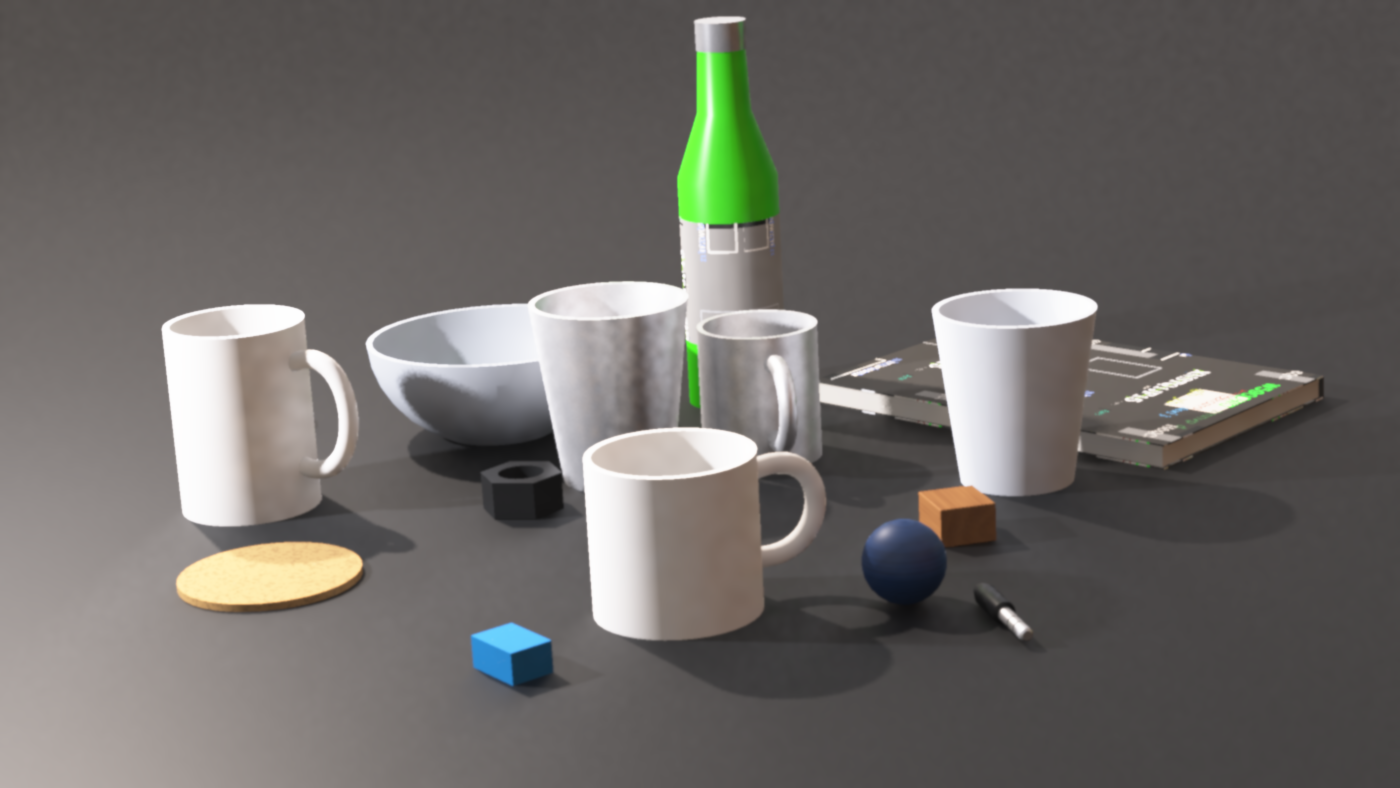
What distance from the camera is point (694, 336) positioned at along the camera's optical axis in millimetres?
1493

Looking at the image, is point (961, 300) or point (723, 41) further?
point (723, 41)

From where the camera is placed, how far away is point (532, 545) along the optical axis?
126.9 centimetres

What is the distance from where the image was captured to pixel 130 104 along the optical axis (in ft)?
9.524

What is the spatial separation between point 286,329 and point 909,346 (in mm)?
469

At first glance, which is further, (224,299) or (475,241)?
(475,241)

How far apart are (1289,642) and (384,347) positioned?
61.5 cm

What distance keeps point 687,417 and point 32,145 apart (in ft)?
4.528

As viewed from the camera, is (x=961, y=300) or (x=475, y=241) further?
(x=475, y=241)

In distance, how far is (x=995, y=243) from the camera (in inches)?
75.38

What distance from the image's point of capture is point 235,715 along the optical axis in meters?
1.069

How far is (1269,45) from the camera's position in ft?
9.464

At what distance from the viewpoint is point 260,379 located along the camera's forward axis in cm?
131.0

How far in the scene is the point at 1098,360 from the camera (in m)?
1.509

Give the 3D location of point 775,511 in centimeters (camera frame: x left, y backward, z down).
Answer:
(-4.0, -130.2, 6.2)

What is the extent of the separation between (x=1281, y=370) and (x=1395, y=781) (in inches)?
21.68

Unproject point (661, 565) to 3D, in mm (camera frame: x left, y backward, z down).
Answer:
(17, -1120, 77)
